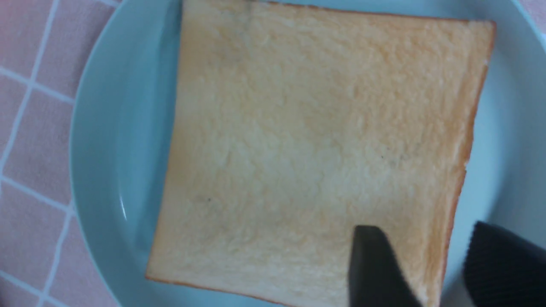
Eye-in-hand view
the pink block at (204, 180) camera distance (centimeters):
no pink block in view
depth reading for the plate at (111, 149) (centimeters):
18.7
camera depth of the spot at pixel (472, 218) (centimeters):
16.6
